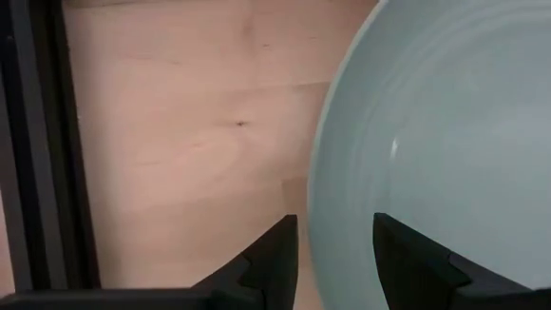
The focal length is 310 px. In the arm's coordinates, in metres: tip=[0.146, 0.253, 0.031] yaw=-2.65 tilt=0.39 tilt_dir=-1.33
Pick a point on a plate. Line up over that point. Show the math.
Plate: at (461, 143)
Where the gripper would land: (321, 217)
Offset right in the picture ≈ 0.081 m
Offset up in the picture ≈ 0.037 m
Picture right, in the arm's axes = (cos(yaw), sin(yaw)) = (cos(-2.65), sin(-2.65)) = (-0.882, -0.472)
Picture up, in the arm's axes = (-sin(yaw), cos(yaw)) = (0.472, -0.882)
Move = offset right × picture right + offset up × picture up = 0.081 × (-0.882, -0.472) + 0.037 × (0.472, -0.882) = (-0.054, -0.071) m
Target = tip + move = (0.146, 0.253) + (-0.054, -0.071) = (0.092, 0.182) m
Distance to move = √((-0.054)² + (-0.071)²) = 0.089 m
Lined up before the move (within 0.02 m)? 0.089 ≥ 0.02, so no
